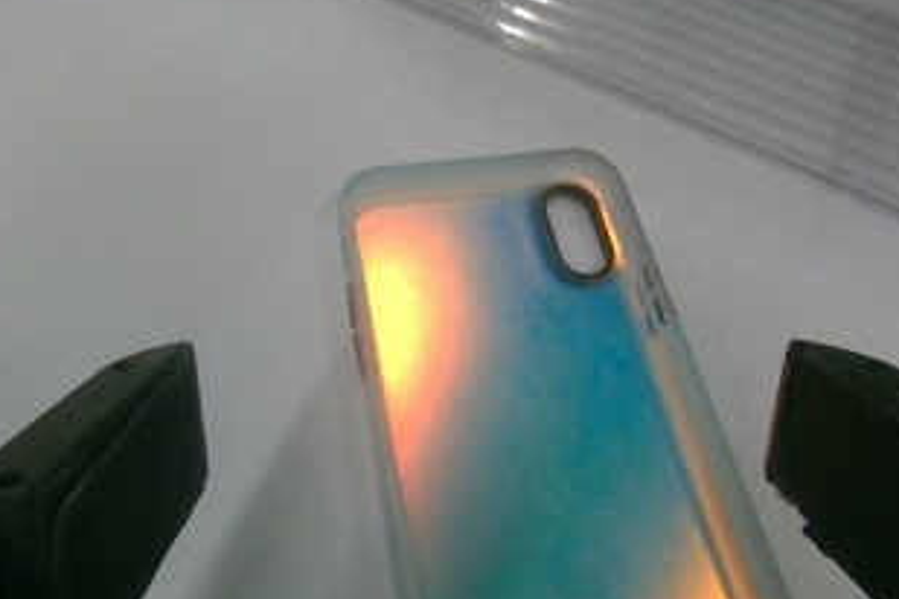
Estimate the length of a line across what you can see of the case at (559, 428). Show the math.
Real size ≈ 8.1 cm
Edge pixels: (376, 460), (712, 402)
Size in the image = √((712 − 376)² + (460 − 402)²) = 341 px
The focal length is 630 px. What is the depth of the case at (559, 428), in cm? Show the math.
Distance = focal length × real size / size in the image = 630 × 8.1 / 341 = 15.0 cm
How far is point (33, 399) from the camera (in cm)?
13.5
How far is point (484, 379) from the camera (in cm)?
14.8
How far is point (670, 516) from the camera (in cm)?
13.7
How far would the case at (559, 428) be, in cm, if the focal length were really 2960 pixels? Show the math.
Distance = focal length × real size / size in the image = 2960 × 8.1 / 341 = 70.3 cm
